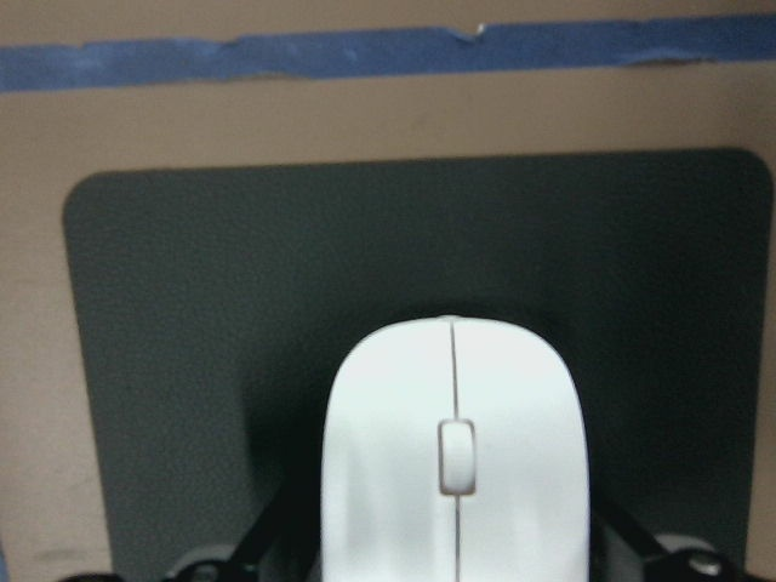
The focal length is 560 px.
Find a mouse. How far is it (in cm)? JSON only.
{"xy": [454, 463], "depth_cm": 11.9}
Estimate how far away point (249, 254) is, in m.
0.136
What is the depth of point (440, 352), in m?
0.123
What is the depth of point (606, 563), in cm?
11.6
